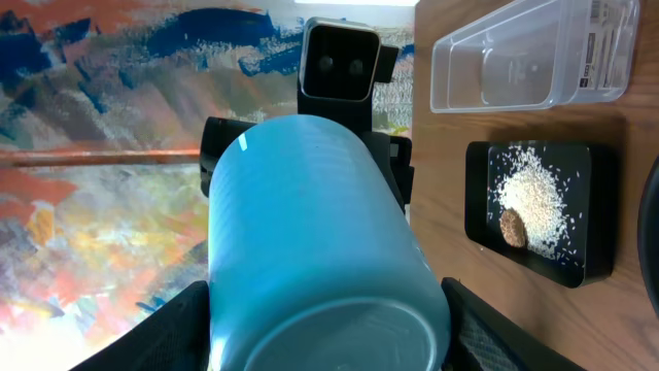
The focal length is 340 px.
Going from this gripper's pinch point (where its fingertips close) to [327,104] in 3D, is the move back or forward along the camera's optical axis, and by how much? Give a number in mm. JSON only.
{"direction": "forward", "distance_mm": 111}

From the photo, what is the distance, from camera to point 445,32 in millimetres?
783

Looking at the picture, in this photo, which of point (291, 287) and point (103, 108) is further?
point (103, 108)

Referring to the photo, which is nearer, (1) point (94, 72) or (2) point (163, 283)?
(1) point (94, 72)

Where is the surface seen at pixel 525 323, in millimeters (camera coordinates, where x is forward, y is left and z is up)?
(547, -329, -231)

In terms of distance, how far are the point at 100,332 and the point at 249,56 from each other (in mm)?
941

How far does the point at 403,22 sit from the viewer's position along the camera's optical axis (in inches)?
38.23

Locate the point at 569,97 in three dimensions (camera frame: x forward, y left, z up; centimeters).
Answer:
(36.0, -26.5, 9.4)

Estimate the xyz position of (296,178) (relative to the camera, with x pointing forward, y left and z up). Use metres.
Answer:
(0.099, 0.009, 0.001)

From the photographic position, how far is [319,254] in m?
0.08

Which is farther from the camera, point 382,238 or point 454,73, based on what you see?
point 454,73

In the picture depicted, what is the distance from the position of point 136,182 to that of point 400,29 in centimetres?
88.5

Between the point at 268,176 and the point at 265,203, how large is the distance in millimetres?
12

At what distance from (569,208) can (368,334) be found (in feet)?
1.61

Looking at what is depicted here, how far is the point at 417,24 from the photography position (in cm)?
94.8

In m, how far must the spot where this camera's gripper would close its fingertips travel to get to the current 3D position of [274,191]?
0.04

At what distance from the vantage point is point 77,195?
3.078 feet

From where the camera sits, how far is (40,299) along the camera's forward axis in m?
0.97

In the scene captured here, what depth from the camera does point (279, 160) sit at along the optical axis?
0.11 metres

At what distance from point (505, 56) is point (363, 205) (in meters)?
0.61

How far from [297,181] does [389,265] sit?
3.7 cm

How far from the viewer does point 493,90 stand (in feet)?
2.00

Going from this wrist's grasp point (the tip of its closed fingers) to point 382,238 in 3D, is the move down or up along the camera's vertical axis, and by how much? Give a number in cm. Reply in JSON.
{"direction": "up", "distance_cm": 2.1}

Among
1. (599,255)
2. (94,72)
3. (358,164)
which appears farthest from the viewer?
(94,72)

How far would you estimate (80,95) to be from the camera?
0.90 metres

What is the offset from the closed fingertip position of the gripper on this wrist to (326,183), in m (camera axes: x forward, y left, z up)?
(0.003, 0.000, 0.035)

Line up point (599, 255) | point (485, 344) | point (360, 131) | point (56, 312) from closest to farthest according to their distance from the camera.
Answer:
point (485, 344) < point (360, 131) < point (599, 255) < point (56, 312)
